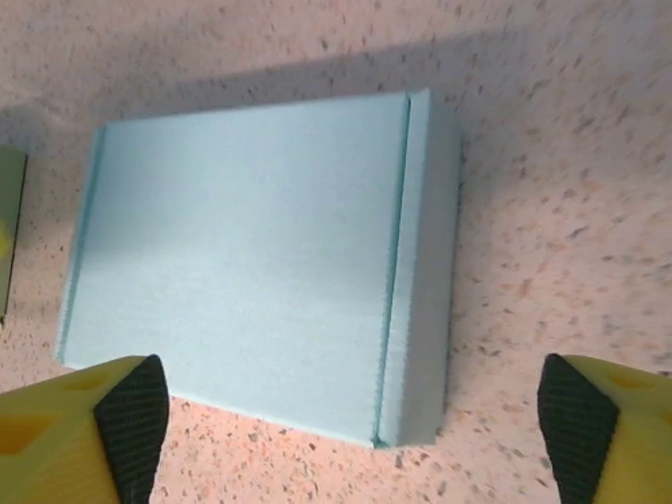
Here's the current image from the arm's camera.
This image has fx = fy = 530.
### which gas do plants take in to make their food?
carbon dioxide

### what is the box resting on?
a speckled surface

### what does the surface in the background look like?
it's pale and pinkish with lots of small brown and grey speckles.

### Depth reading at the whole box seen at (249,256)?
173 millimeters

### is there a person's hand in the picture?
no, none in view

